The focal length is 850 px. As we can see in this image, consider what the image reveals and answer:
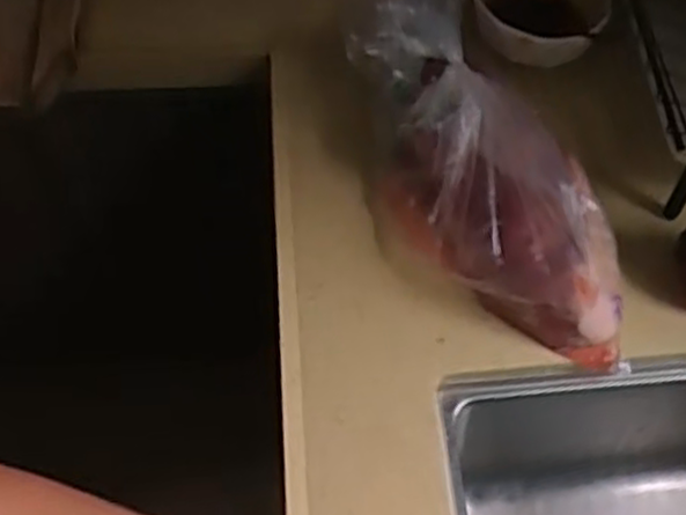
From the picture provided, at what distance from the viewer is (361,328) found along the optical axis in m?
0.642

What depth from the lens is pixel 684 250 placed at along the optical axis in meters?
0.628

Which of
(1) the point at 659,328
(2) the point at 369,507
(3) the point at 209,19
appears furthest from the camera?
(3) the point at 209,19

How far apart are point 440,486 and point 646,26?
444 millimetres

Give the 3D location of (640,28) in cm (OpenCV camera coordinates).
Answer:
(26.7, -20.6, 72.2)

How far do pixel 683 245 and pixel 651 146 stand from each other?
0.118m

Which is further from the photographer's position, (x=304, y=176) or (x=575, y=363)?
(x=304, y=176)

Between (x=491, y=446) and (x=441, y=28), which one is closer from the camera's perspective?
(x=441, y=28)

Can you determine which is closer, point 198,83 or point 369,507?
point 369,507

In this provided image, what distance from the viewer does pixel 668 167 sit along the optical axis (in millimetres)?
700

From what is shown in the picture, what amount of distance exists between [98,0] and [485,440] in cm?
54.0

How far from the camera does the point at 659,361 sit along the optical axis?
643mm

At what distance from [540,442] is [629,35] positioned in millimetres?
386

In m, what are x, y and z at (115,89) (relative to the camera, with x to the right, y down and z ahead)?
(-0.215, -0.162, 0.822)

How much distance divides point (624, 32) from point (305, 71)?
288 millimetres

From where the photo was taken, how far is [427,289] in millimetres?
645

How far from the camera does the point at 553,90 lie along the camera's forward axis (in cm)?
76.2

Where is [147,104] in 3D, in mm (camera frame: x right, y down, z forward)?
(-186, -149, 828)

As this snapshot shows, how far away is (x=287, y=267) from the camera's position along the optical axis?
663mm

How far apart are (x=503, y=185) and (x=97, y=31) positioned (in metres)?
0.414

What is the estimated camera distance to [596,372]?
2.094 feet

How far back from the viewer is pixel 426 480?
579 millimetres

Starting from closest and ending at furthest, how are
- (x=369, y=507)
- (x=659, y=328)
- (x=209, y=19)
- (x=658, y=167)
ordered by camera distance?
(x=369, y=507) → (x=659, y=328) → (x=658, y=167) → (x=209, y=19)
